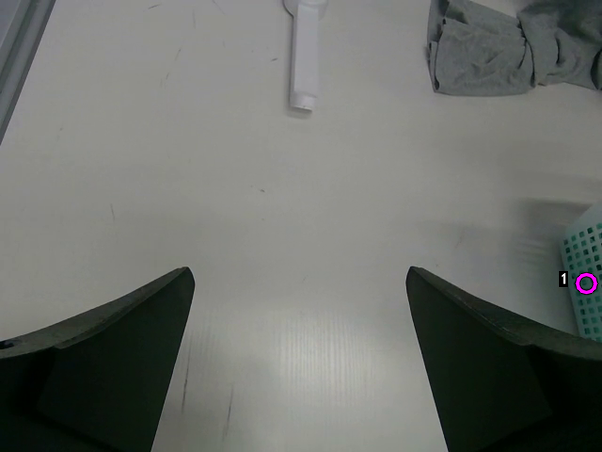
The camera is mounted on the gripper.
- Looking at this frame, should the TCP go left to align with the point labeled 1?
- no
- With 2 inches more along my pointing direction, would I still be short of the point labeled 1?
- yes
